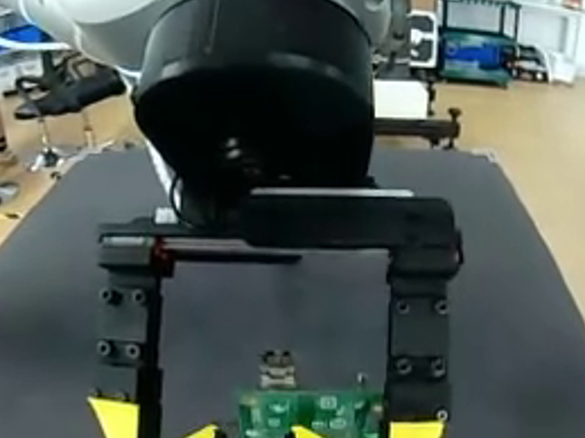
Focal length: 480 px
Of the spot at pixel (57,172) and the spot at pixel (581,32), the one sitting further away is the spot at pixel (581,32).
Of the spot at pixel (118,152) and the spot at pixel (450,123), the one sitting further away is the spot at pixel (450,123).
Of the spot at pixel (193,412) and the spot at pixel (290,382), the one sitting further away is the spot at pixel (193,412).
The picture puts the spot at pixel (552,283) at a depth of 445 mm.
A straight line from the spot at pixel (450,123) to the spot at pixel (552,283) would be 1901 mm long.
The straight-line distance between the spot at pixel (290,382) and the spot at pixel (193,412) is 189 mm.
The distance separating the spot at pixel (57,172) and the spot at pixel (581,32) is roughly 4467 mm.
